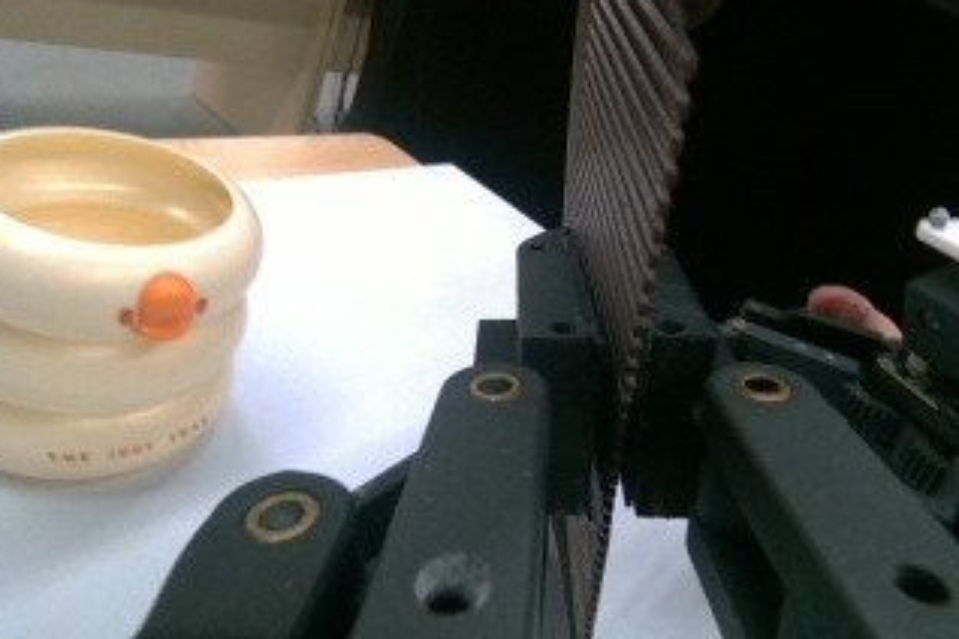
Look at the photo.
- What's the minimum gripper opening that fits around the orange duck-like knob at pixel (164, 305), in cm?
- 2.0cm
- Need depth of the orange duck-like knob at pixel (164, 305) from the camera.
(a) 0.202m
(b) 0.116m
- a
